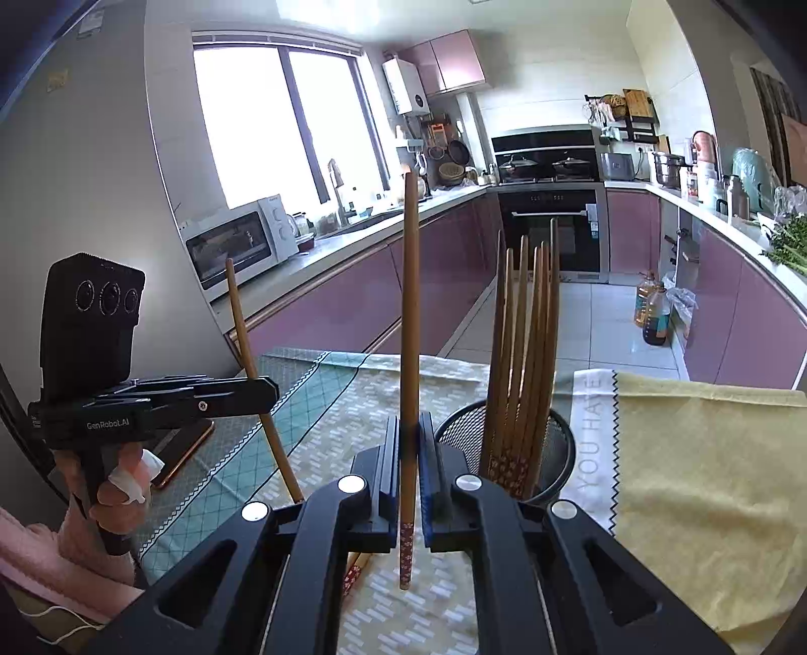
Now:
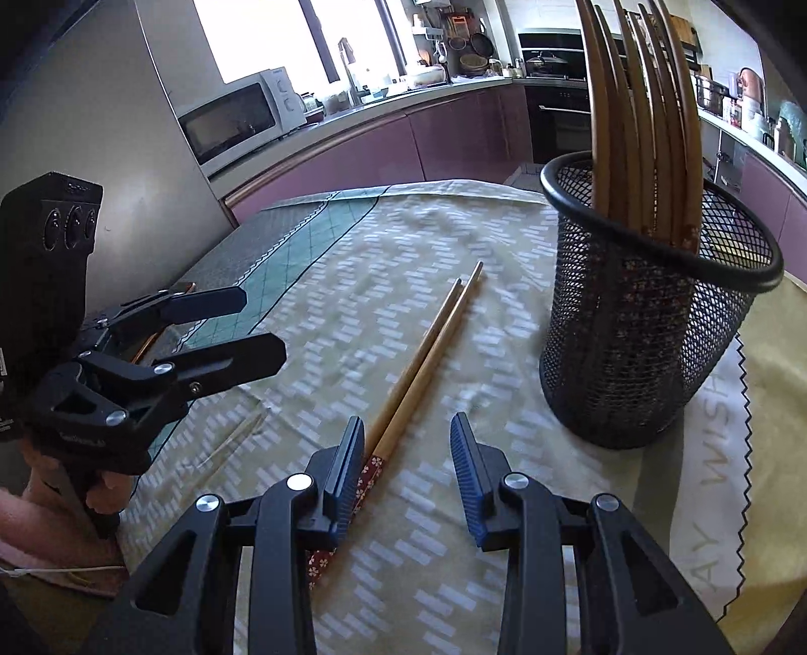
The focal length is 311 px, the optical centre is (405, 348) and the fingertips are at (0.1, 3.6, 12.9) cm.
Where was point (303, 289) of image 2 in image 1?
[305, 451]
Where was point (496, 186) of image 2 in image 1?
[446, 361]
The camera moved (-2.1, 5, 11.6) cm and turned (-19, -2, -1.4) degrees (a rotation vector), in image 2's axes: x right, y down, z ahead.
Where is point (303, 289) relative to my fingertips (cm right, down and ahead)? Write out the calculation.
In image 1: (305, 451)
Lens distortion: too large to triangulate
Estimated depth ~ 24.5 cm
Right of the camera ~ -8.5 cm
Down from the camera ~ -4.9 cm
From the fingertips = (right, down, depth) - fingertips = (-8.5, -4.9, 24.5) - (0.1, 3.6, 12.9) = (-8.6, -8.5, 11.6) cm
Would the fingertips close on that exact spot? no
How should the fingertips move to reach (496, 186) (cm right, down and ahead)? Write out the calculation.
In image 1: (446, 361)
Lens distortion: too large to triangulate
Estimated depth ~ 27.0 cm
Right of the camera ~ 9.1 cm
Down from the camera ~ -16.3 cm
From the fingertips = (right, down, depth) - fingertips = (9.1, -16.3, 27.0) - (0.1, 3.6, 12.9) = (9.0, -19.9, 14.1) cm
Would the fingertips close on that exact spot? no
